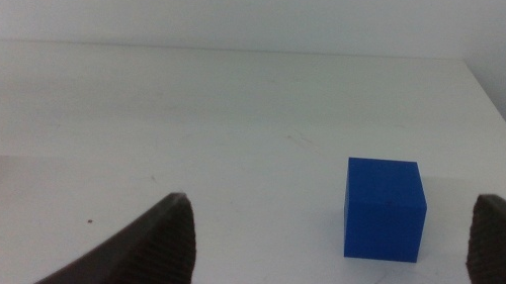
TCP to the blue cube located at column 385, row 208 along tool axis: 5.8 inches
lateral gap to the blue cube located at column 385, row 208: 1.6 inches to the right
